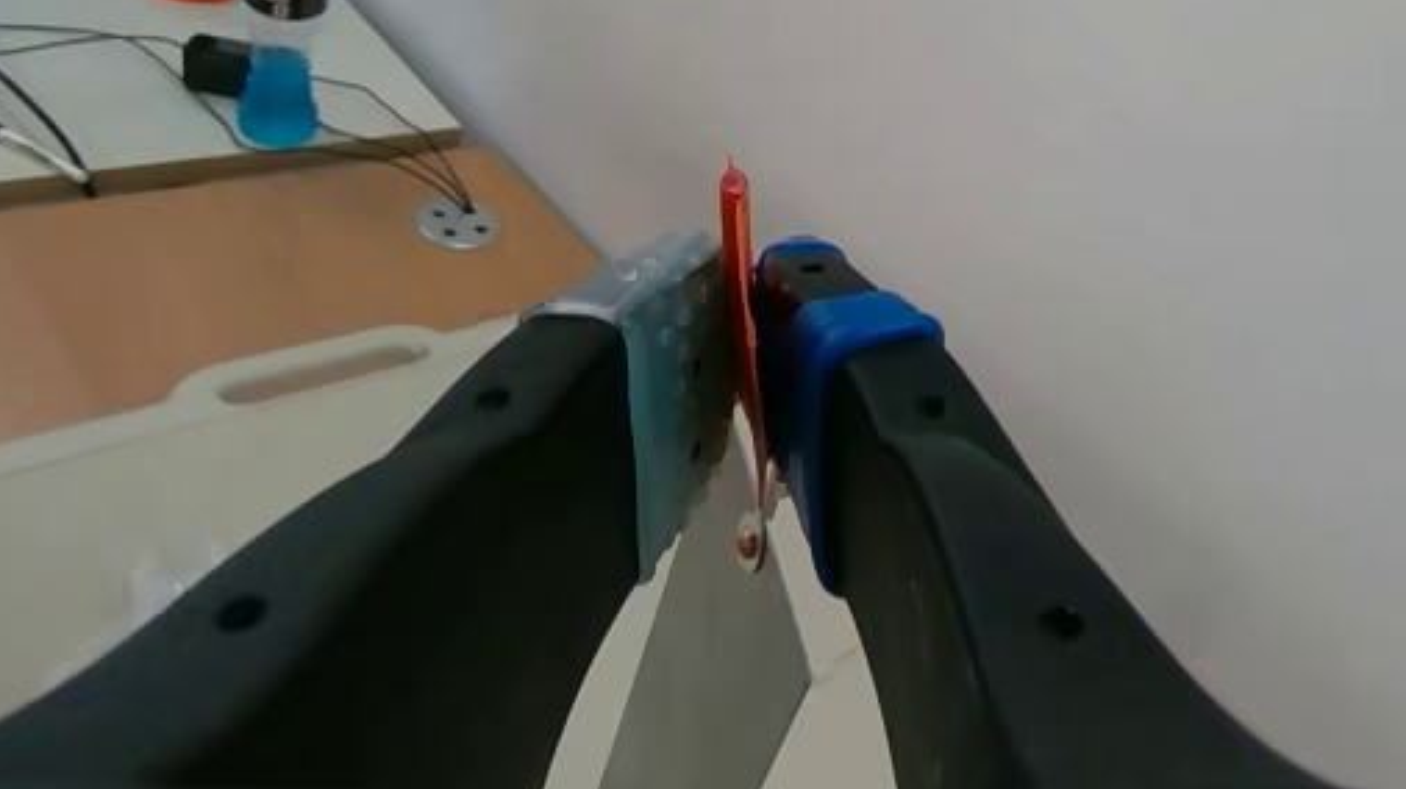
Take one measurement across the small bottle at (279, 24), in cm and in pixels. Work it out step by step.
Physical size: about 6.0 cm
Edge pixels: (248, 23), (318, 26)
Apparent size = sqrt((318 - 248)^2 + (26 - 23)^2) = 70 px
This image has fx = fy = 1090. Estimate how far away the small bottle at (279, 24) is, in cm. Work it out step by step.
Depth = focal length * physical size / apparent size = 1090 * 6.0 / 70 = 93.4 cm
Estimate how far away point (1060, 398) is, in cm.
73.3
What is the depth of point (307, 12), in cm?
96.7
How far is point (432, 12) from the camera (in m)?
1.18
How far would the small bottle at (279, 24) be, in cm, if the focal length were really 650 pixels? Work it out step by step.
Depth = focal length * physical size / apparent size = 650 * 6.0 / 70 = 55.7 cm
